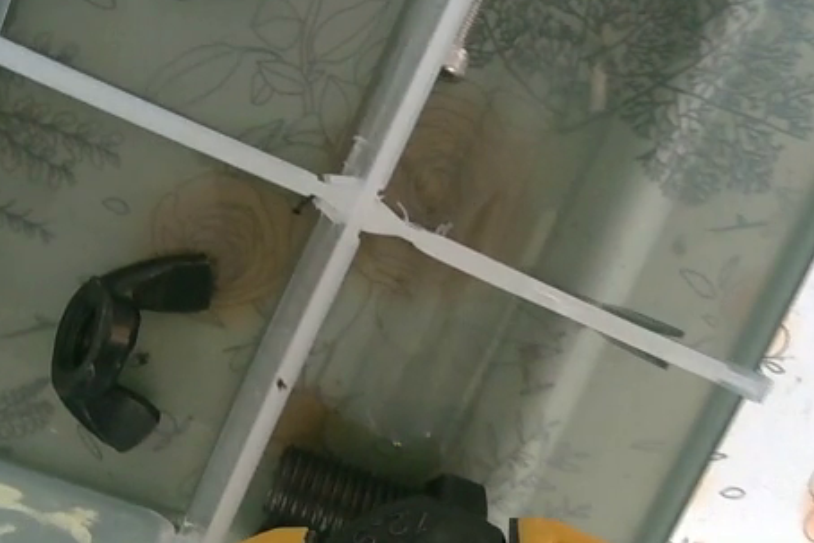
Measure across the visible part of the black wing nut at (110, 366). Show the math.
Physical span ≈ 3.4 cm
Opposite edges: (85, 427), (158, 257)
Span in pixels = sqrt((158 - 85)^2 + (427 - 257)^2) = 185 px
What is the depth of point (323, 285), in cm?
8.2
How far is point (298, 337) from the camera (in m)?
0.083
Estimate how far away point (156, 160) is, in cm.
13.1
